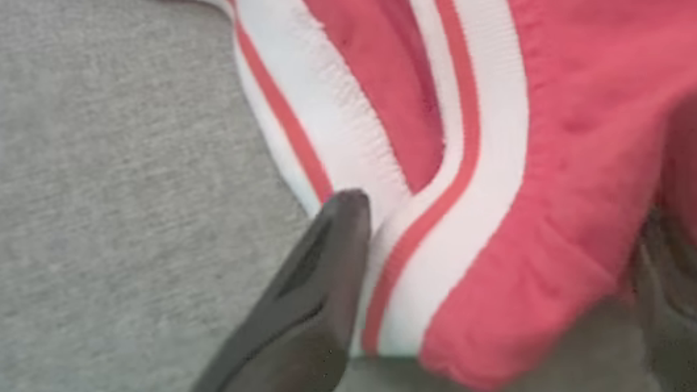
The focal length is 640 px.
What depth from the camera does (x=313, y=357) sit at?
3.17 inches

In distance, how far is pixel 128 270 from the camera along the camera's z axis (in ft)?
0.388

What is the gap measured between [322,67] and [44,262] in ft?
0.195

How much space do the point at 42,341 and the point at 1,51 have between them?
7.4 centimetres

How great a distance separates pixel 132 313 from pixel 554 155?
72mm

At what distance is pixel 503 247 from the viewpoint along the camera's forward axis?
95 millimetres

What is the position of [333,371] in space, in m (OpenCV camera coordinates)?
(-0.001, 0.022, 0.085)

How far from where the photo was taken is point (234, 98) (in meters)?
0.142

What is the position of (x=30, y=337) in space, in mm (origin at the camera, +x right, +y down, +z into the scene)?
(-48, 22, 112)

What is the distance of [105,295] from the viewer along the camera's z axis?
11.6cm

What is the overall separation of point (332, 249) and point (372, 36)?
0.057 metres

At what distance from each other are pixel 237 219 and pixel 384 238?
0.029m

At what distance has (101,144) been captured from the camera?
136mm

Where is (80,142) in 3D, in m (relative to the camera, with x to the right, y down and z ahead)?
(-0.050, -0.011, 0.136)

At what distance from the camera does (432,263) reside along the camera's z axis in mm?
101

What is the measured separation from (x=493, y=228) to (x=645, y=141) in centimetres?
2.7

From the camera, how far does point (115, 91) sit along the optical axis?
0.475 ft

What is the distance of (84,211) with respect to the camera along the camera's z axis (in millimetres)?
126
